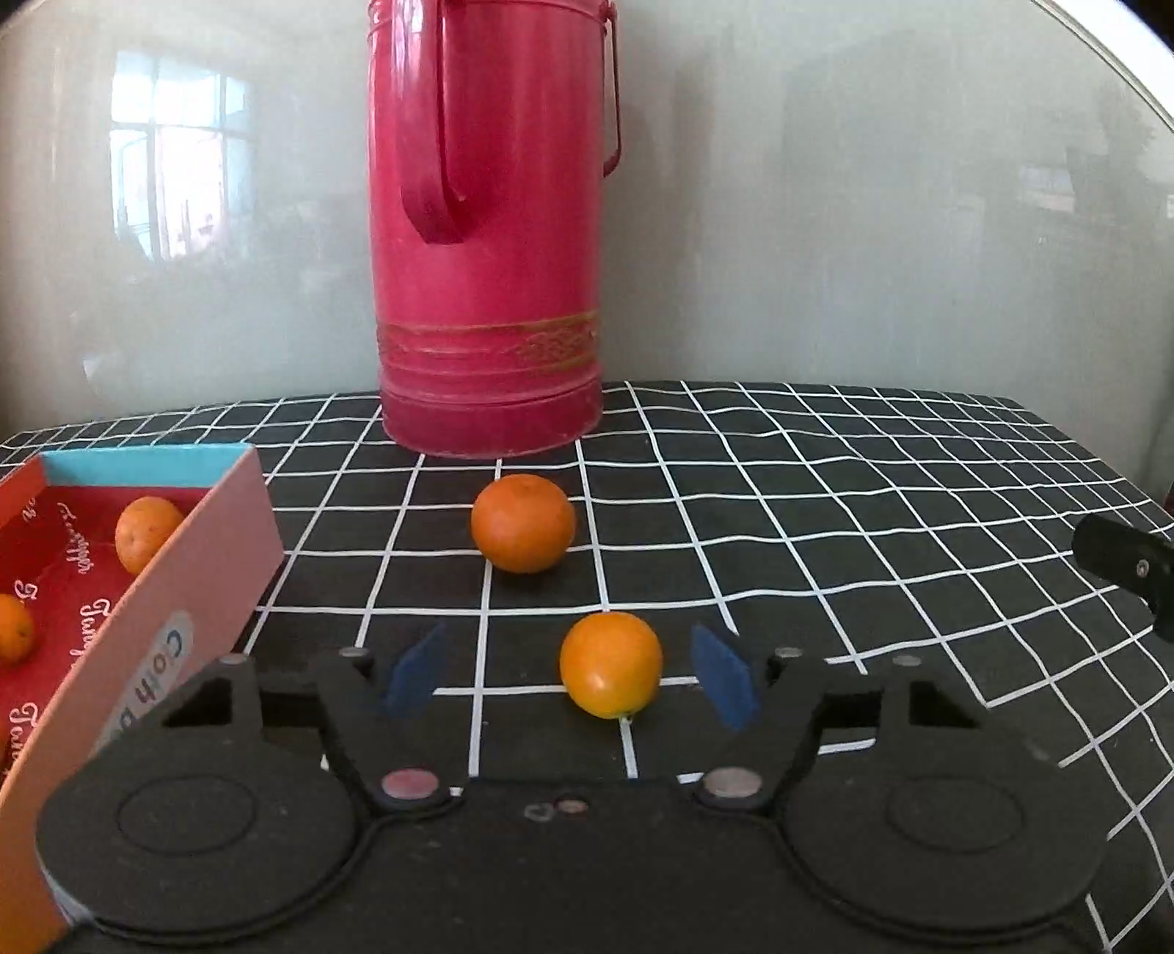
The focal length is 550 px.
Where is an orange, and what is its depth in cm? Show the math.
Position in the image: (609, 660)
Edge pixels: (610, 612), (610, 718)
Apparent size = 718 - 612 = 106 px
Physical size ≈ 3.2 cm
Distance = focal length * physical size / apparent size = 550 * 3.2 / 106 = 16.6 cm
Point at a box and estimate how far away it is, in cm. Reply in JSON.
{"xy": [119, 641], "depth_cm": 10.9}
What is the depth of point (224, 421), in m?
0.366
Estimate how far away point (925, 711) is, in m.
0.076
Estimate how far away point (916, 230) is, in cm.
39.6
